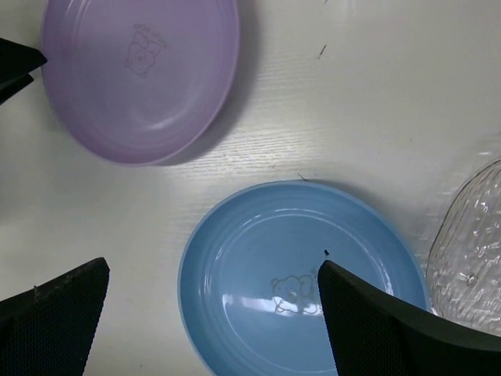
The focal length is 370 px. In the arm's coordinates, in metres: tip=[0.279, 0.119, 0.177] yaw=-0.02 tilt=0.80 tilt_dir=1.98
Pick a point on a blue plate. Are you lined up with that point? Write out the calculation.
Blue plate: at (251, 313)
Going straight down, the gripper lands at: (297, 215)
Error right in the picture ≈ -0.039 m
Error up in the picture ≈ -0.091 m
Picture right, in the arm's axes = (cos(yaw), sin(yaw)) = (cos(-0.02), sin(-0.02)) = (1.000, -0.020)
Picture up, in the arm's axes = (-sin(yaw), cos(yaw)) = (0.020, 1.000)
Move = error right × picture right + error up × picture up = -0.039 × (1.000, -0.020) + (-0.091) × (0.020, 1.000) = (-0.041, -0.090) m
Target = tip + move = (0.279, 0.119) + (-0.041, -0.090) = (0.238, 0.029) m
Length of the move = √((-0.041)² + (-0.090)²) = 0.099 m
Lined up (within 0.02 m)? 0.099 ≥ 0.02, so no
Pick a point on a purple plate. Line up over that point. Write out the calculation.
Purple plate: at (138, 73)
Going straight down, the gripper lands at: (297, 215)
Error right in the picture ≈ -0.150 m
Error up in the picture ≈ 0.122 m
Picture right, in the arm's axes = (cos(yaw), sin(yaw)) = (cos(-0.02), sin(-0.02)) = (1.000, -0.020)
Picture up, in the arm's axes = (-sin(yaw), cos(yaw)) = (0.020, 1.000)
Move = error right × picture right + error up × picture up = -0.150 × (1.000, -0.020) + 0.122 × (0.020, 1.000) = (-0.148, 0.125) m
Target = tip + move = (0.279, 0.119) + (-0.148, 0.125) = (0.131, 0.244) m
Length of the move = √((-0.148)² + 0.125²) = 0.194 m
Lined up already (within 0.02 m)? 0.194 ≥ 0.02, so no
